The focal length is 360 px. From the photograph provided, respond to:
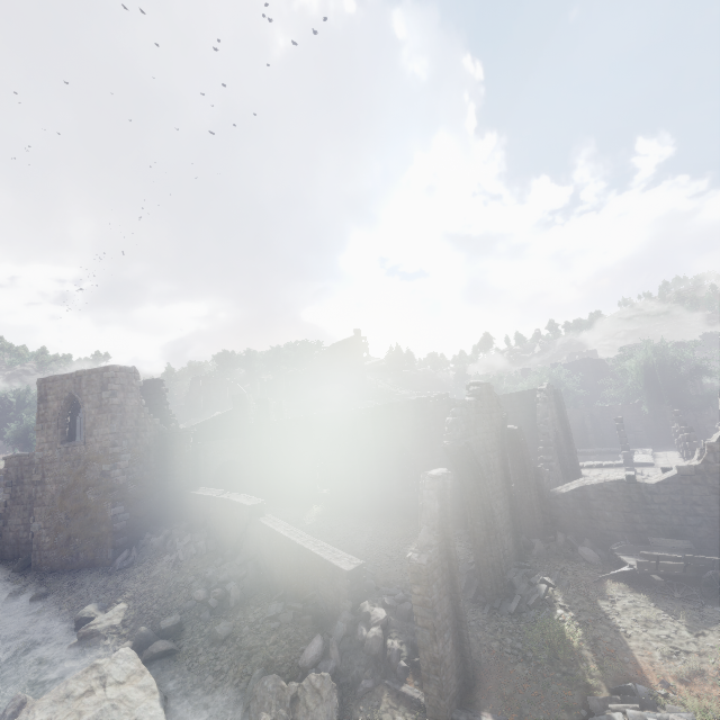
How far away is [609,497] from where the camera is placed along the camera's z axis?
16.2m

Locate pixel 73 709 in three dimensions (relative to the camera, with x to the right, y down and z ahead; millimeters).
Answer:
(-7139, 8710, 8977)

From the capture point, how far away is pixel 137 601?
1598 centimetres

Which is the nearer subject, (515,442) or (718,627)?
(718,627)

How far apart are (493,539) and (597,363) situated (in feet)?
165

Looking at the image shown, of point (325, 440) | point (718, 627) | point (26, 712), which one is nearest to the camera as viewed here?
point (26, 712)

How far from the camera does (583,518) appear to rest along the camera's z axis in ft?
54.9

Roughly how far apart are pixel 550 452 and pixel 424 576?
15.3 meters

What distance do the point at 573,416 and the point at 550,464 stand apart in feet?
85.3

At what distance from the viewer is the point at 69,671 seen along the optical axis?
13.2m

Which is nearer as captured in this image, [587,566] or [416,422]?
[587,566]

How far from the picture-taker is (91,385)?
2186 centimetres

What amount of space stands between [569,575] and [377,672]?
27.8 feet

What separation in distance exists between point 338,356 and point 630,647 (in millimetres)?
56769

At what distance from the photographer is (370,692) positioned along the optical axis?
10148 mm

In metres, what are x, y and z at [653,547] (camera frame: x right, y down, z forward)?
(11.37, 7.26, 13.96)

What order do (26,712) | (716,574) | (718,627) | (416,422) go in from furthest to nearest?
(416,422) → (716,574) → (718,627) → (26,712)

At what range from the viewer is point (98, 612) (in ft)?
51.0

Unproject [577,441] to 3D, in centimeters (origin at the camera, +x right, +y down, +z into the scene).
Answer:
(2543, 953, 4206)

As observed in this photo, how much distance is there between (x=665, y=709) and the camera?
818 cm

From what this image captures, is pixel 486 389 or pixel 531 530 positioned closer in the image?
pixel 486 389

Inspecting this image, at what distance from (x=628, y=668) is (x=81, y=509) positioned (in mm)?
25720

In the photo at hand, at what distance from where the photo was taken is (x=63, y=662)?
44.6ft
